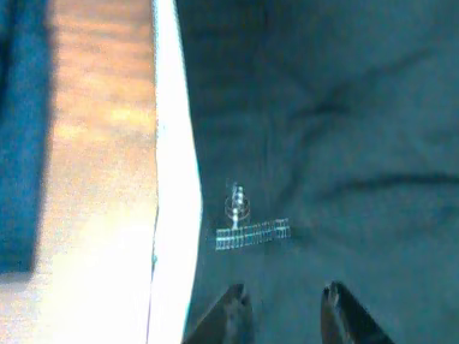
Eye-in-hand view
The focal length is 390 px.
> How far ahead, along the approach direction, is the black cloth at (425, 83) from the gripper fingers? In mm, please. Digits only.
191
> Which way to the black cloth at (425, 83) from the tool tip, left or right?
right
